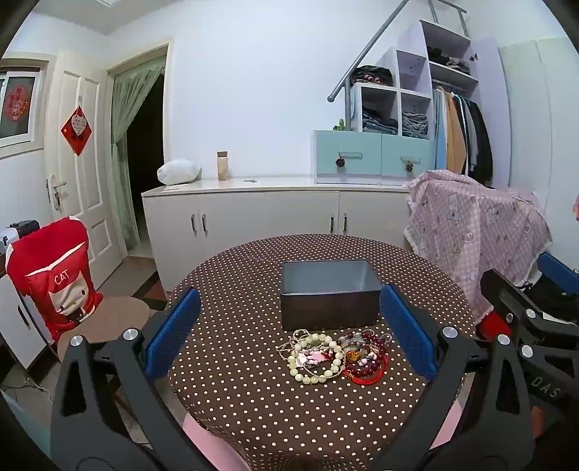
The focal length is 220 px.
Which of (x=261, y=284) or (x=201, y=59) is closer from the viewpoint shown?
(x=261, y=284)

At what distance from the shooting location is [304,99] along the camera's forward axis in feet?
4.54

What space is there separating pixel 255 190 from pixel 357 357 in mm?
979

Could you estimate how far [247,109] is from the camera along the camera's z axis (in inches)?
55.69

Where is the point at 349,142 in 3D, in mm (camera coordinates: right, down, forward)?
(314, -434, 1117)

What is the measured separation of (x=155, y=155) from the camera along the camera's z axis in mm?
1894

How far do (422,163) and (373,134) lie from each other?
34.7cm

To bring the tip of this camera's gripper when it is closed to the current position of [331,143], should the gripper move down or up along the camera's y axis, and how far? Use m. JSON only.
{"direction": "up", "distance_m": 0.462}

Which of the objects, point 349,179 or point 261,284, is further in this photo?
point 349,179

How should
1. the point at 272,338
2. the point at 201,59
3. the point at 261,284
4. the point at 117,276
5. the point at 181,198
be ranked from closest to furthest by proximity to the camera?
the point at 272,338
the point at 261,284
the point at 181,198
the point at 201,59
the point at 117,276

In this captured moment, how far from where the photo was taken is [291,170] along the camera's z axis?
1.55 m

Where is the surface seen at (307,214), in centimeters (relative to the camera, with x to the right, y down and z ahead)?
(8.2, -5.0, 114.3)

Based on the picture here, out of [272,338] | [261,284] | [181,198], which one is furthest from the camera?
[181,198]

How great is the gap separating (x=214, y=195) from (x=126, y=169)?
1.75 metres

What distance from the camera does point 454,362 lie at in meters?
0.05

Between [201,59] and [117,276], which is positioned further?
[117,276]

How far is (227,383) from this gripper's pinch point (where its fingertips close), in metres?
0.18

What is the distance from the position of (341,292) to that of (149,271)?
2.02m

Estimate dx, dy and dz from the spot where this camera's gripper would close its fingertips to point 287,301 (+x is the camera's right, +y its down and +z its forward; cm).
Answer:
(-0.4, 6.7, 15.3)

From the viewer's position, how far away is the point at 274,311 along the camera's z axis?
341 millimetres

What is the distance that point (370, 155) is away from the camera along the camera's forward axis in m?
1.14

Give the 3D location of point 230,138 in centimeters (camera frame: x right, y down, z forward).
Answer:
(-43.2, -60.9, 148.4)

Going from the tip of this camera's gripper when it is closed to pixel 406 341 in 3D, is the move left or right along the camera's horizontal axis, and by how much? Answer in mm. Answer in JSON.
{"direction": "right", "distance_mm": 49}

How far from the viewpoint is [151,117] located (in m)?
1.74

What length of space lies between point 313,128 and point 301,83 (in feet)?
1.16

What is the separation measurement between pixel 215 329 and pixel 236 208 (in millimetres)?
900

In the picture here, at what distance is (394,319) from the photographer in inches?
3.53
